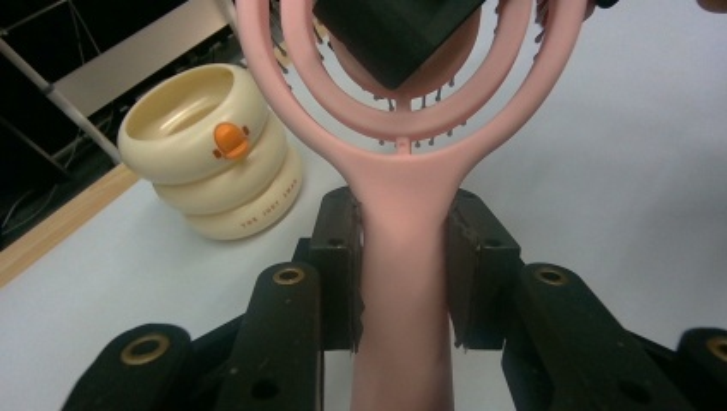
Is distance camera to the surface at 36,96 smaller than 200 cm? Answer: Yes.
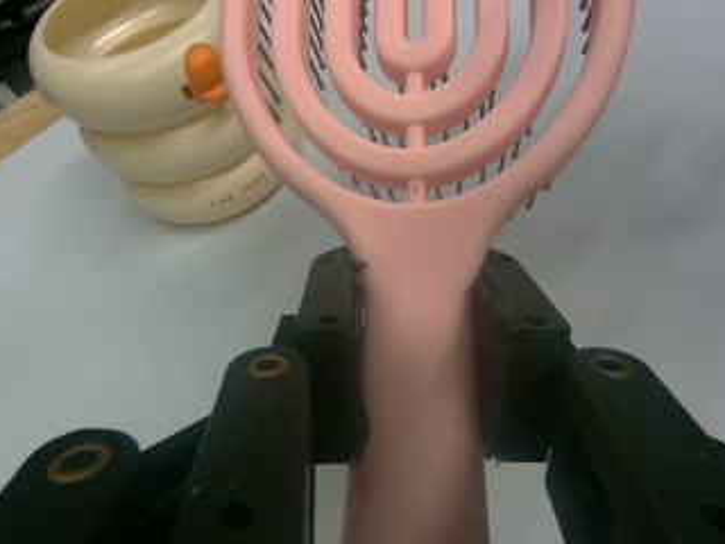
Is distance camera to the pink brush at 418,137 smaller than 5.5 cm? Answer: No.
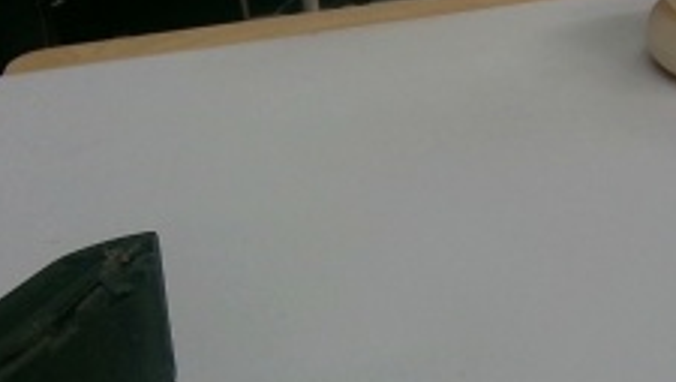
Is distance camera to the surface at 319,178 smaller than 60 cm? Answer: Yes.
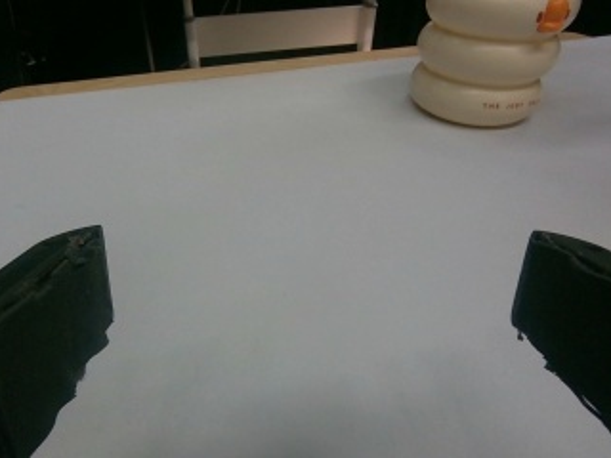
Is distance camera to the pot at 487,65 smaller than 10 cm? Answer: No.
